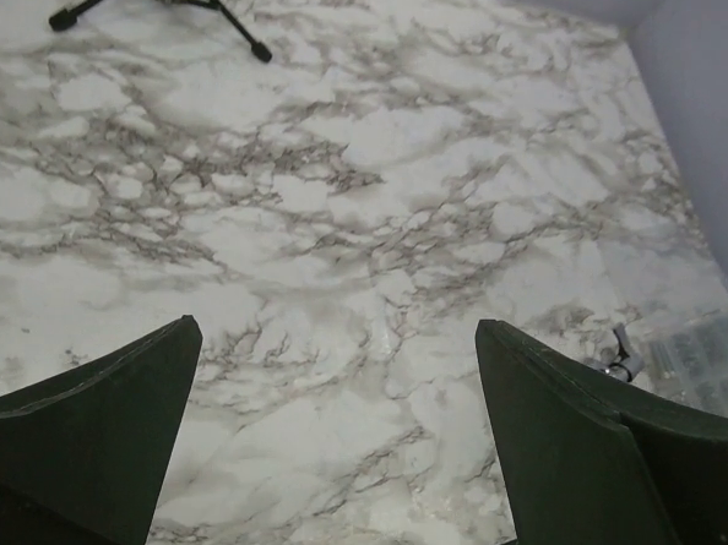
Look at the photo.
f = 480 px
Which is closer: pixel [345, 153], pixel [64, 459]?
A) pixel [345, 153] B) pixel [64, 459]
Answer: B
Give me the range from the camera to pixel [548, 101].
A) 125.4 cm B) 69.7 cm
Answer: B
What distance is pixel [88, 477] from the camera at?
A) 13.3 cm B) 8.7 cm
Answer: B
In terms of distance from the camera, does pixel [336, 470] exceed pixel [484, 408]?
A) No B) Yes
Answer: A
how far is it pixel [548, 101] to pixel [345, 153]
A) 36.2 cm B) 52.0 cm
Answer: A
